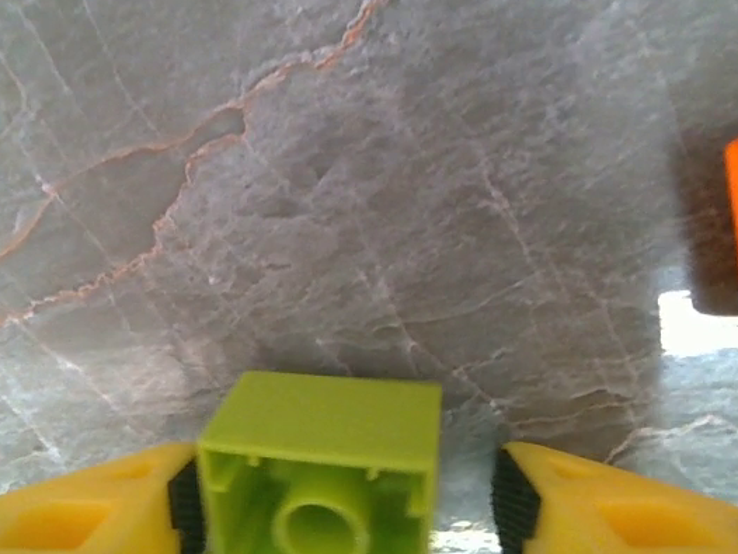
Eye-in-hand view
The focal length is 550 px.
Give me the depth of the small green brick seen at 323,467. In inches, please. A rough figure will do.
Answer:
3
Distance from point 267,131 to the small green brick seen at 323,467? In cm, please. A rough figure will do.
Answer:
5
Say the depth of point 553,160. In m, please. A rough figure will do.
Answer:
0.07
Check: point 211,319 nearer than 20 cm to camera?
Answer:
yes
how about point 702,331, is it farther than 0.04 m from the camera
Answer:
yes
